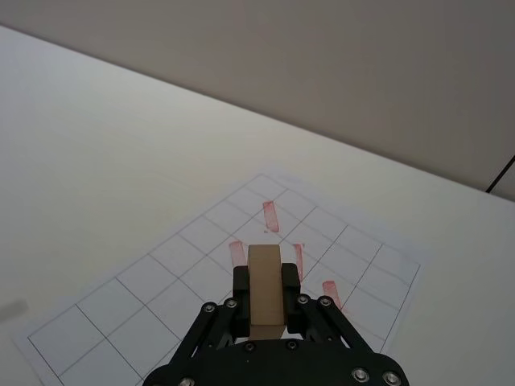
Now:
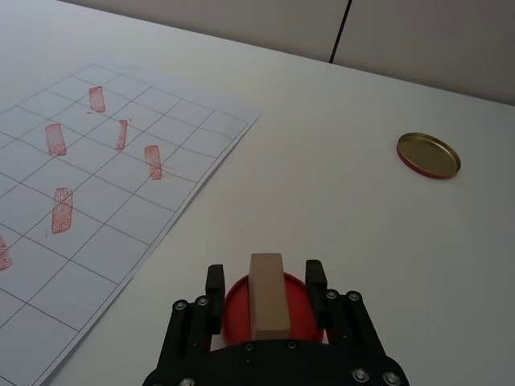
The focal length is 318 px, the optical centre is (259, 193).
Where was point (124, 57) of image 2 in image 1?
[290, 170]
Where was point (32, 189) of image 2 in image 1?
hidden
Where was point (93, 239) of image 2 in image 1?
out of view
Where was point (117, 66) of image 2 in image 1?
[285, 179]
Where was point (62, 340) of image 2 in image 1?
out of view
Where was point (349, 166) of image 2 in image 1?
out of view
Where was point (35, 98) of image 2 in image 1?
[217, 209]
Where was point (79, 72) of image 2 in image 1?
[252, 183]
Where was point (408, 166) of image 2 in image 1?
out of view
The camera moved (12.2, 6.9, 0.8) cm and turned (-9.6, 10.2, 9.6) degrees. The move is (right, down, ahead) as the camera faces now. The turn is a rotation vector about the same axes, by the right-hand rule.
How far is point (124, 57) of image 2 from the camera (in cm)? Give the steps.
In image 1: (290, 170)
Lens distortion: small
Corrected for the turn = (290, 170) rotated by (9.6, -10.2, -9.6) degrees = (224, 115)
Shift in x = 224 - 124 = 100 px
Pixels from centre = 224 - 259 = -35 px
Depth = (focal length * move right - pixels from centre * move ahead) / shift = (318 * 12.2 - (-35) * 0.8) / 100 = (3879.6 - (-28)) / 100 = 3907.6 / 100 = 39.1 cm
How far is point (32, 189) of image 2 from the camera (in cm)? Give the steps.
In image 1: hidden, so can't triangulate
Depth by eye ~ 25.7 cm
